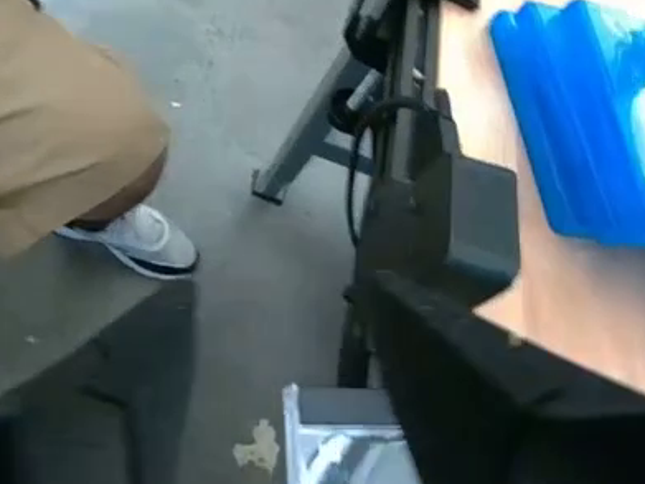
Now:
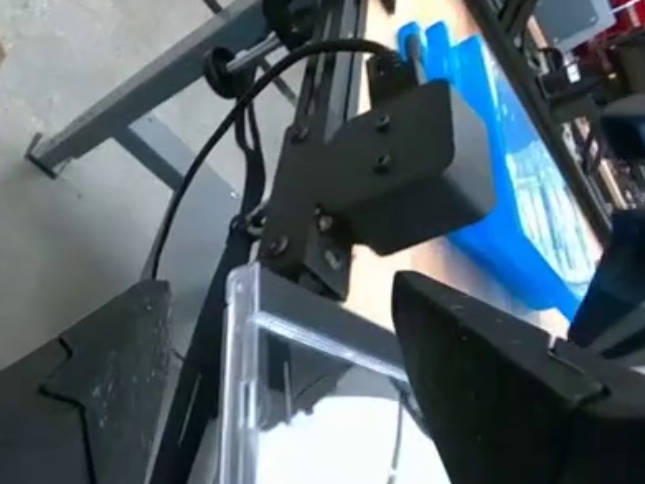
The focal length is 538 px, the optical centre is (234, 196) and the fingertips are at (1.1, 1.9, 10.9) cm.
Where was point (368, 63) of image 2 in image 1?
[411, 120]
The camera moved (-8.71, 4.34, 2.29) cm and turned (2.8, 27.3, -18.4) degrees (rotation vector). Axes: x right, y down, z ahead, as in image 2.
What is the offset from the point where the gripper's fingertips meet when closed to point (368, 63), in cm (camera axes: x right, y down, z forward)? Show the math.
Same point in image 1: (411, 120)
Lens distortion: small
Without the rotation = (411, 120) rotated by (-2.8, -27.3, 18.4) degrees = (162, 166)
Disparity in x = 162 - 368 = -206 px
Pixels from centre = 162 - 234 = -72 px
Depth = (focal length · move right - pixels from centre · move ahead) / disparity = (538 · (-8.71) - (-72) · 2.29) / (-206) = (-4685.98 - (-164.88)) / (-206) = -4521.1 / (-206) = 21.9 cm
Right of the camera = (x - centre x) · depth / focal length = (368 - 234) · 21.9 / 538 = 5.5 cm
Down from the camera = (y - centre y) · depth / focal length = (63 - 196) · 21.9 / 538 = -5.4 cm
Offset = (right, down, depth) - fingertips = (5.5, -5.4, 21.9) - (1.1, 1.9, 10.9) = (4.4, -7.3, 11.0) cm
Between the fingers? no
